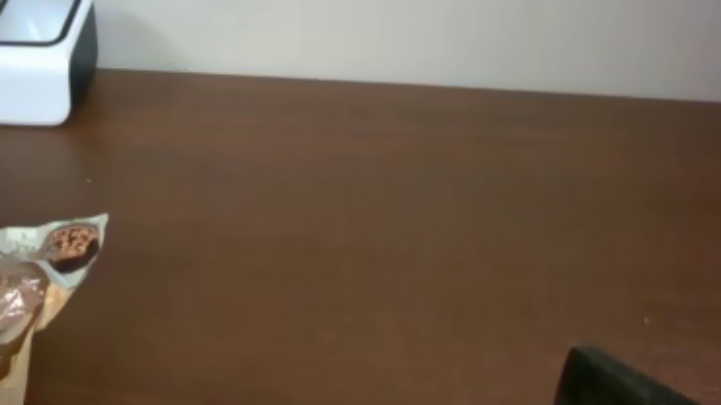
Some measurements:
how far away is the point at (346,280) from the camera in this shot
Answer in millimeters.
380
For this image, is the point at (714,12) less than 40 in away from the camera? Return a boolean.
true
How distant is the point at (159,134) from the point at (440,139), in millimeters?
232
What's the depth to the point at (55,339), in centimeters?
31.4
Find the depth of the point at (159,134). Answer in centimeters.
50.4
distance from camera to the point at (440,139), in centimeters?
53.9
